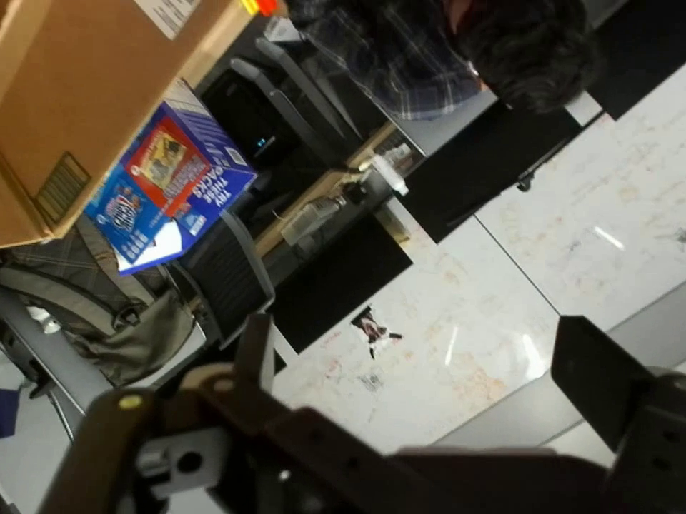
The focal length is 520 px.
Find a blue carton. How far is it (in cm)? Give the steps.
Location: (182, 173)
Edge pixels: (109, 243), (219, 126)
Size in pixels = √((219 - 109)² + (243 - 126)²) = 161 px
Real size ≈ 26.4 cm
Depth = focal length × real size / size in pixels = 520 × 26.4 / 161 = 85.3 cm
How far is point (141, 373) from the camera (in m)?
1.555
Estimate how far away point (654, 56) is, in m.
2.084
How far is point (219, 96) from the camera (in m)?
2.530
